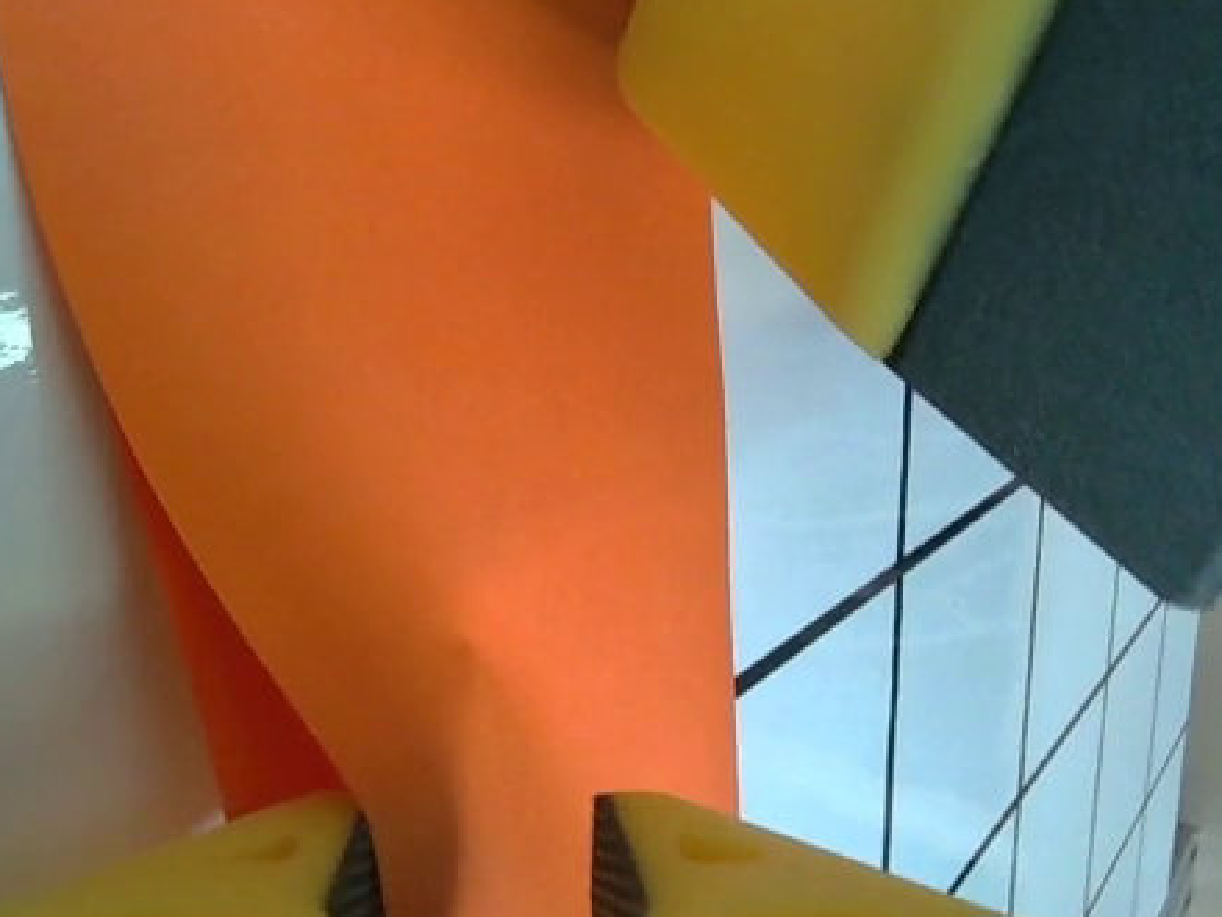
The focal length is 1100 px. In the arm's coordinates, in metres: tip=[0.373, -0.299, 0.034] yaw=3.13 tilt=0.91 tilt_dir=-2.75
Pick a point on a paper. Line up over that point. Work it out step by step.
Paper: pixel (401, 323)
Where the gripper would land: (361, 785)
Error right in the image ≈ 0.010 m
Error up in the image ≈ 0.043 m
Image right, in the arm's axes = (cos(yaw), sin(yaw)) = (cos(3.13), sin(3.13)) = (-1.000, 0.012)
Image up, in the arm's axes = (-sin(yaw), cos(yaw)) = (-0.012, -1.000)
Move = error right × image right + error up × image up = 0.010 × (-1.000, 0.012) + 0.043 × (-0.012, -1.000) = (-0.011, -0.043) m
New position = tip + move = (0.373, -0.299) + (-0.011, -0.043) = (0.362, -0.342) m
Length of the move = √((-0.011)² + (-0.043)²) = 0.044 m
Lined up already (within 0.02 m)? 0.044 ≥ 0.02, so no
